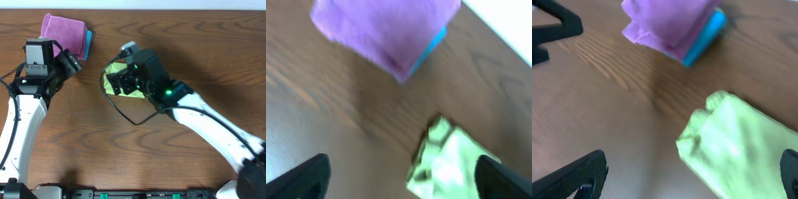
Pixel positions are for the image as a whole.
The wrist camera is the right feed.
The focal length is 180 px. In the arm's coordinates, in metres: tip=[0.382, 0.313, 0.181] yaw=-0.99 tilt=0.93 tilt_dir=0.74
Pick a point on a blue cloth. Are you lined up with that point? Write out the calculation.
Blue cloth: pixel (705, 34)
Going straight down, the gripper lands at: (716, 181)
Error right in the image: about -0.003 m
Error up in the image: about 0.242 m
Image right, in the arm's axes = (cos(yaw), sin(yaw)) = (cos(-0.99), sin(-0.99)) = (0.549, -0.836)
Image up, in the arm's axes = (-sin(yaw), cos(yaw)) = (0.836, 0.549)
Move = error right * image right + error up * image up = -0.003 * (0.549, -0.836) + 0.242 * (0.836, 0.549) = (0.201, 0.135) m
Goal = tip + move = (0.382, 0.313) + (0.201, 0.135) = (0.583, 0.448) m
Length of the move = sqrt(0.201^2 + 0.135^2) = 0.242 m
Lined up (within 0.02 m)? 0.242 >= 0.02, so no
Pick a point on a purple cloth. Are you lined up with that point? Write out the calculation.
Purple cloth: pixel (670, 22)
Going straight down, the gripper lands at: (716, 181)
Error right in the image: about -0.058 m
Error up in the image: about 0.241 m
Image right, in the arm's axes = (cos(yaw), sin(yaw)) = (cos(-0.99), sin(-0.99)) = (0.549, -0.836)
Image up, in the arm's axes = (-sin(yaw), cos(yaw)) = (0.836, 0.549)
Move = error right * image right + error up * image up = -0.058 * (0.549, -0.836) + 0.241 * (0.836, 0.549) = (0.170, 0.181) m
Goal = tip + move = (0.382, 0.313) + (0.170, 0.181) = (0.552, 0.494) m
Length of the move = sqrt(0.170^2 + 0.181^2) = 0.248 m
Lined up (within 0.02 m)? 0.248 >= 0.02, so no
